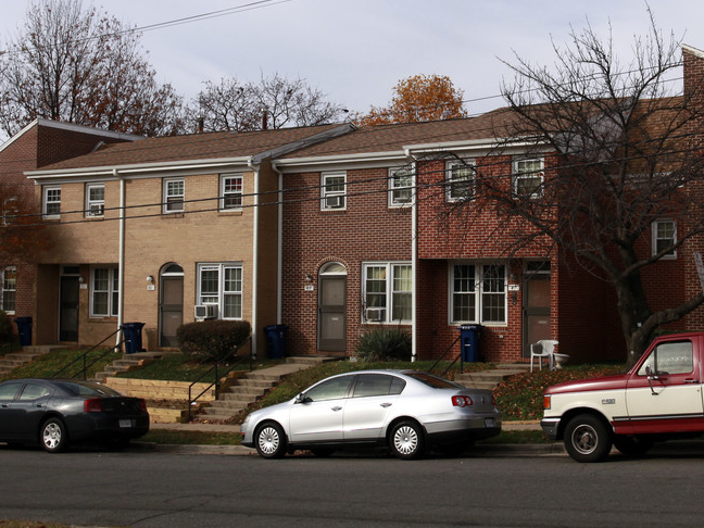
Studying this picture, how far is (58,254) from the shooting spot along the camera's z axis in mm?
33938

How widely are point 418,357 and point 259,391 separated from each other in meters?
4.22

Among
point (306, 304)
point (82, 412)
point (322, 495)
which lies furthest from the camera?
point (306, 304)

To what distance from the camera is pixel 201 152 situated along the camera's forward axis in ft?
104

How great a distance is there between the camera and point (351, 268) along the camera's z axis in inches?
1115

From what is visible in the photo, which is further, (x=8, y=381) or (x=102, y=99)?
(x=102, y=99)

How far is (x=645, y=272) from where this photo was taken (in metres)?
25.8

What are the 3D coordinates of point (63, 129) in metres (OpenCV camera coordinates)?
(-9.69, -4.57, 36.88)

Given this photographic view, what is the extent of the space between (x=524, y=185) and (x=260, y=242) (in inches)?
381

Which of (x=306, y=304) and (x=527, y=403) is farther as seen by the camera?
(x=306, y=304)

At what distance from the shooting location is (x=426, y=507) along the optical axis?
470 inches

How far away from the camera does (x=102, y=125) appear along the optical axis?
52355mm

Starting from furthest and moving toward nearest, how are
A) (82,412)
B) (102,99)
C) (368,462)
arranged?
(102,99), (82,412), (368,462)

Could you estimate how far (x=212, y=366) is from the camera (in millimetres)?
27748

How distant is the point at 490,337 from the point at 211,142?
40.2 feet

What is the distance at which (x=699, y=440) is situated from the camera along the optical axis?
52.3 feet

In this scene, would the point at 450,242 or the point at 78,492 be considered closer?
the point at 78,492

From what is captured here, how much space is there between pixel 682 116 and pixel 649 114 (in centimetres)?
143

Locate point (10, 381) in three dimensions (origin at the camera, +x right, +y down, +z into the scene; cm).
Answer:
(-675, 234, 2190)

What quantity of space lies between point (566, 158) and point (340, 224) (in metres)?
9.97

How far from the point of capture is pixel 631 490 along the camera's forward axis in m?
11.9

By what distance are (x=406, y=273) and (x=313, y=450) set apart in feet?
32.7

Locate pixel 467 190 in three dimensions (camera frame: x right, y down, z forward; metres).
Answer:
(2.42, -1.54, 21.72)
